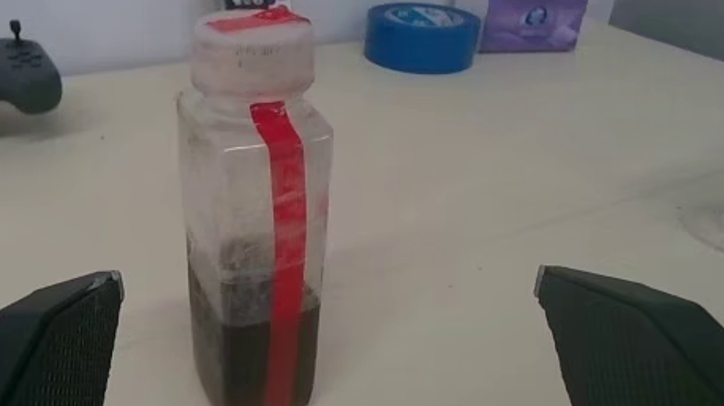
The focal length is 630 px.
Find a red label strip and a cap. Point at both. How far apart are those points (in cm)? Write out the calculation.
Red label strip: at (271, 117), depth ≈ 19.2 cm
Cap: at (248, 54), depth ≈ 18.2 cm
Offset across the image ≈ 1.8 cm
Depth offset = 19.2 - 18.2 = 1.0 cm
Total distance = sqrt(offset across the image^2 + depth offset^2) = sqrt(1.8^2 + 1.0^2) = 2.1 cm
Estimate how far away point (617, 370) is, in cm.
8.1
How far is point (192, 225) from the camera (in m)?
0.227
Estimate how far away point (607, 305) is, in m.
0.083
